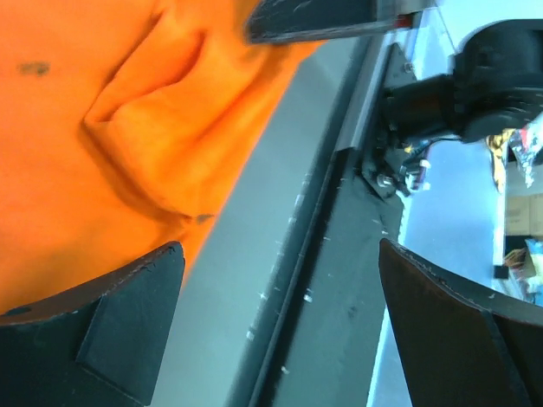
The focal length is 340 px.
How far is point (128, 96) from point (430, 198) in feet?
1.372

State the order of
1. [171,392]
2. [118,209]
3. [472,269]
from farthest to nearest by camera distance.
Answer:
[472,269] → [171,392] → [118,209]

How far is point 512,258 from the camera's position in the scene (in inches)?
88.51

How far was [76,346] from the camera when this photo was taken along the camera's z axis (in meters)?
0.074

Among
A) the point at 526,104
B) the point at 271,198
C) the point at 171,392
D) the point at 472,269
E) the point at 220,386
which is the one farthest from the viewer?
the point at 472,269

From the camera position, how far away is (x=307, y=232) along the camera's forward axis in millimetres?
289

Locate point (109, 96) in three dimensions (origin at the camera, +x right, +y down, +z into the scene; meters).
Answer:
(-0.070, -0.046, 0.147)

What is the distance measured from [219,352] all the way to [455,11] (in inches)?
25.42

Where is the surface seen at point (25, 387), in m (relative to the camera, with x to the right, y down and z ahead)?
(-0.046, 0.034, 0.063)

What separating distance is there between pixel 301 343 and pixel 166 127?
0.594 feet

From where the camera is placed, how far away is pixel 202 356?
191mm

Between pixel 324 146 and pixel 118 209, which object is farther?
pixel 324 146

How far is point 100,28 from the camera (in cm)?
14.7

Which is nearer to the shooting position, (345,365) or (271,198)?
(271,198)

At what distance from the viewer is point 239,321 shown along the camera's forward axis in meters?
0.212

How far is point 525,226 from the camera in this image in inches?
130.30

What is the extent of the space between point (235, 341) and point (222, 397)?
3.2 cm

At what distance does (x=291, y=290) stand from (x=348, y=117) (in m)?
0.188

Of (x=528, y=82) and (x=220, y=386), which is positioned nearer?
(x=220, y=386)

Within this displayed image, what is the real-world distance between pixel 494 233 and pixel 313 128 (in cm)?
61.5

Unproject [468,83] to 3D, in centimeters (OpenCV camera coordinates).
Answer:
(16.8, -10.2, 28.2)

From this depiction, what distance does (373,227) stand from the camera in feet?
1.084

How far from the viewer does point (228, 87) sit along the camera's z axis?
0.181m
